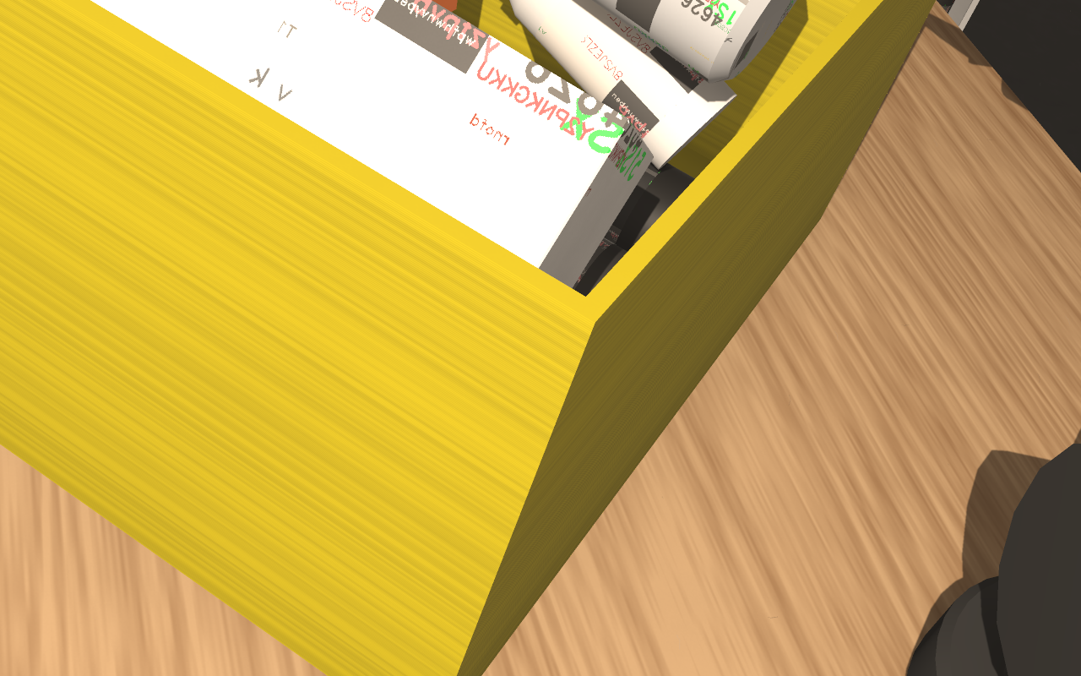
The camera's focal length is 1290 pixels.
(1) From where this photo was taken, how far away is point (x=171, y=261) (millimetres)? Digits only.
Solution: 376
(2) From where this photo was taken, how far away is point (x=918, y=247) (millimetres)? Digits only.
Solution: 735
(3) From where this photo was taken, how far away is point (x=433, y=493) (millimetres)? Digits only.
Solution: 372
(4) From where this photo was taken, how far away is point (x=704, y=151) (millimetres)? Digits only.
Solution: 738
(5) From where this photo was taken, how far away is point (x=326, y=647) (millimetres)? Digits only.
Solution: 454
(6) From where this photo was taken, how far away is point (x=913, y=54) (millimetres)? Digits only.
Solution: 889
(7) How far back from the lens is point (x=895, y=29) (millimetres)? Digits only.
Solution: 540
